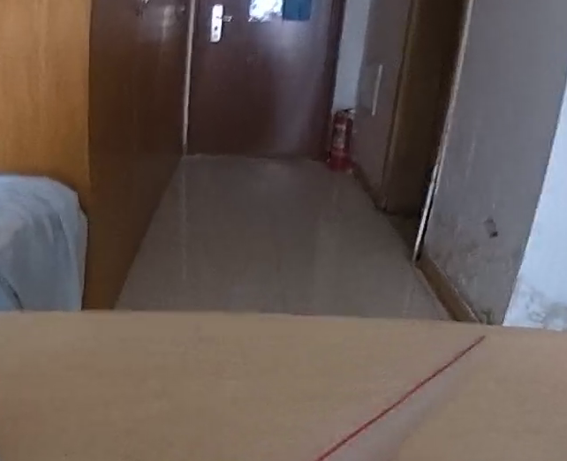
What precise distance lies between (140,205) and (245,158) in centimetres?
175.7

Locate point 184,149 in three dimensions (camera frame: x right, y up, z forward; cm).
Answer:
(-72.5, 62.1, 398.6)

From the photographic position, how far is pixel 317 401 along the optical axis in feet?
1.039

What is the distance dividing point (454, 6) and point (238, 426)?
2797 mm

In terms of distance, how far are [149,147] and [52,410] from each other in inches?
91.87

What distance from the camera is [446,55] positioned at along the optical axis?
2696 mm

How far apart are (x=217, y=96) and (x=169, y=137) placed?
34.05 inches

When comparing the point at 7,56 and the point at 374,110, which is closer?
the point at 7,56

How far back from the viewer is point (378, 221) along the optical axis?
9.794 feet

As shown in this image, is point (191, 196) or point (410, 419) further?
point (191, 196)

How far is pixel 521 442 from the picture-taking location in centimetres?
29.3

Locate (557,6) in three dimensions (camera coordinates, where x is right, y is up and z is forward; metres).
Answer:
(0.782, 0.729, 1.396)

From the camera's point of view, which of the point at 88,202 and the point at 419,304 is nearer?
the point at 88,202

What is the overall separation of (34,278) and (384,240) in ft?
6.131

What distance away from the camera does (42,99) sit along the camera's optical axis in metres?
1.393

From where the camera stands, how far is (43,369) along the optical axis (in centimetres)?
32.5

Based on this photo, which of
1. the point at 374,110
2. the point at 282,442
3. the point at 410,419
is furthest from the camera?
the point at 374,110

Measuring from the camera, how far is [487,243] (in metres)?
1.787

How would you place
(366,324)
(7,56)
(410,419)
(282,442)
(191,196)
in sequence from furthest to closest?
1. (191,196)
2. (7,56)
3. (366,324)
4. (410,419)
5. (282,442)

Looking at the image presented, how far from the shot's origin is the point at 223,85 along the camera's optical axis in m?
3.852

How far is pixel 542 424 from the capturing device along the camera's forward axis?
0.309 metres

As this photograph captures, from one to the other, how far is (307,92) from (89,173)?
8.720 feet

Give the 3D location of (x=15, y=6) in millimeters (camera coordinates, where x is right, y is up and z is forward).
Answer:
(-714, 665, 1286)
